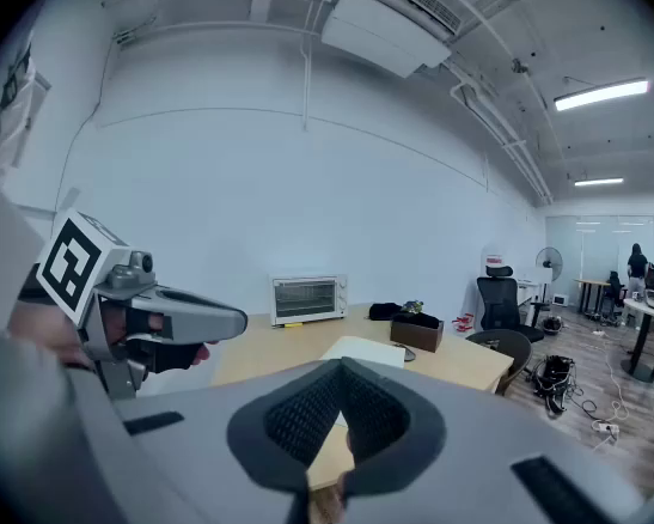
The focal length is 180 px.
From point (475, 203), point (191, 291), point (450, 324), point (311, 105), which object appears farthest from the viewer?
point (475, 203)

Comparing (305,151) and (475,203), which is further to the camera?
(475,203)

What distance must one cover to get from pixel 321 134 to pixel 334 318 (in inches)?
50.30

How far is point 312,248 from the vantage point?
1198 millimetres

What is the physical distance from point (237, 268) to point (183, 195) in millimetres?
568

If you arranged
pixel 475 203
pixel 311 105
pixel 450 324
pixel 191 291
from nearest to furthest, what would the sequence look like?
pixel 191 291, pixel 311 105, pixel 450 324, pixel 475 203

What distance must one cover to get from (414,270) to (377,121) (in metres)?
1.384

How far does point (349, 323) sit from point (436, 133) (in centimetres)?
223.2

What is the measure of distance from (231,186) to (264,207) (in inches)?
9.88

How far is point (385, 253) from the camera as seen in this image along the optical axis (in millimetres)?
1397

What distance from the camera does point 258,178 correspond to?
1067 millimetres

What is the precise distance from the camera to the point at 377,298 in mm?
1390

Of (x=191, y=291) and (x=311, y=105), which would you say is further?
(x=311, y=105)

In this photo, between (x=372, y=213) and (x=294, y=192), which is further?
(x=372, y=213)

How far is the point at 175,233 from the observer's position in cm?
91.9

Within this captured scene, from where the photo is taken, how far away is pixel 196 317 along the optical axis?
0.127m

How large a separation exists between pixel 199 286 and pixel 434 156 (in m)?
2.375

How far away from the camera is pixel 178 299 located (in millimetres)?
164

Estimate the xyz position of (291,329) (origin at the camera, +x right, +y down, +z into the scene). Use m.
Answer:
(-0.184, 0.339, 0.869)

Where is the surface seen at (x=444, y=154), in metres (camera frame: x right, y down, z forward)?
(1.300, -1.237, 1.647)

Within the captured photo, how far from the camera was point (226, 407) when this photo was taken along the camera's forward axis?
0.046 meters

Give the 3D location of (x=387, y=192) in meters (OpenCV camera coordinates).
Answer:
(0.493, -0.581, 1.386)

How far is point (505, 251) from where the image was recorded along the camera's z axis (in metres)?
1.829
